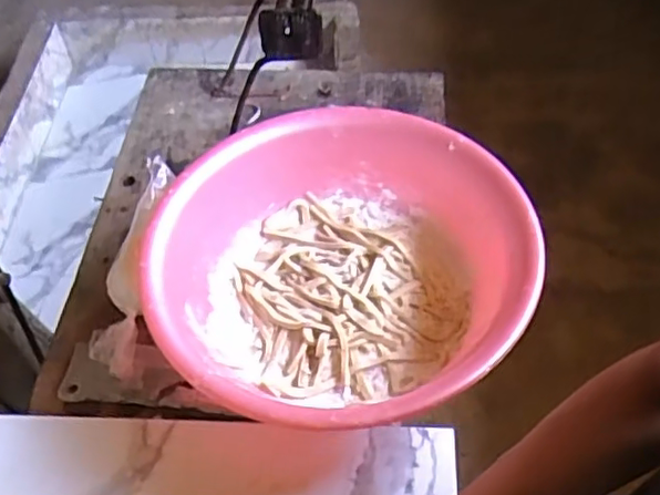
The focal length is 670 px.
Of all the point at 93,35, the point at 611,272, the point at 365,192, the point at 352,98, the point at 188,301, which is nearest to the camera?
the point at 188,301

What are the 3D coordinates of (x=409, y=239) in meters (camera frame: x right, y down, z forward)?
(0.101, -0.010, 0.848)

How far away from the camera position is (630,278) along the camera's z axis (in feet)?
6.163

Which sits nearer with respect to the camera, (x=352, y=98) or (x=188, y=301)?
(x=188, y=301)

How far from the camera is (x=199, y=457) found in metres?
0.683

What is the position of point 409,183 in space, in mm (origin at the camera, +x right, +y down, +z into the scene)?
(103, -83, 867)

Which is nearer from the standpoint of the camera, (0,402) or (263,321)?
(263,321)

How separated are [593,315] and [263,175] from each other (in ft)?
4.229

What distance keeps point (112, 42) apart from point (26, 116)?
0.488m

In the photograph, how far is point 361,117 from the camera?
86.7 centimetres

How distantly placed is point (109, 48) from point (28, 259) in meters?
0.929

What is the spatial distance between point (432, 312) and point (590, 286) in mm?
1235

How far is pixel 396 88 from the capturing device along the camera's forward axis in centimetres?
106.8

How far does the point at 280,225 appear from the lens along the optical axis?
88.0 centimetres

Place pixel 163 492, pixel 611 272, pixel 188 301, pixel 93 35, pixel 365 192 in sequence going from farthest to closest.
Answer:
pixel 93 35 > pixel 611 272 > pixel 365 192 > pixel 188 301 > pixel 163 492

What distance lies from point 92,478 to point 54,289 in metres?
1.383

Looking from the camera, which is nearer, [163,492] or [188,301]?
[163,492]

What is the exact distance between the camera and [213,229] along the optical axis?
2.757 feet

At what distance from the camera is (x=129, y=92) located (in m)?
2.562

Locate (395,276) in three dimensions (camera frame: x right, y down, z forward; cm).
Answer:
(8.1, 3.5, 81.6)

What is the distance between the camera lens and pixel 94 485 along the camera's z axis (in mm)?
668

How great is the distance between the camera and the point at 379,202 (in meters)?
0.895

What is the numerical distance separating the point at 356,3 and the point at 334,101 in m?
1.565
